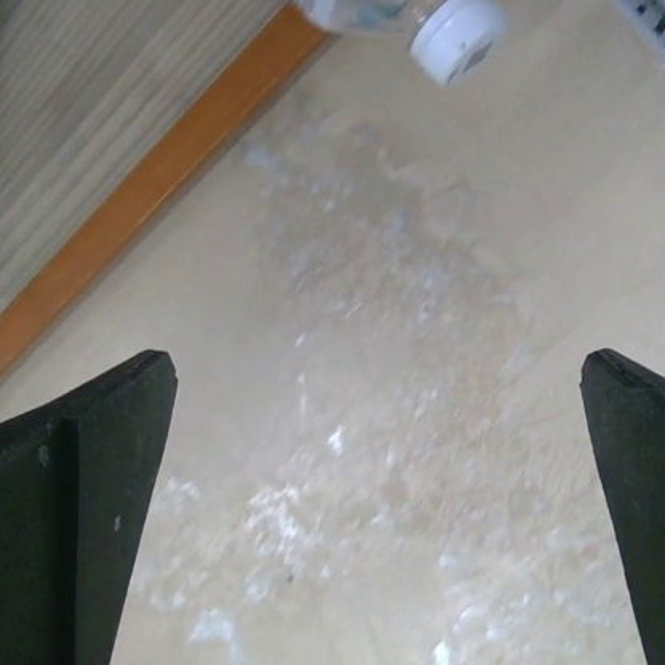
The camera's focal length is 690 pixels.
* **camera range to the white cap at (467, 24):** 22 cm
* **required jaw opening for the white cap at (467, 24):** 3 cm
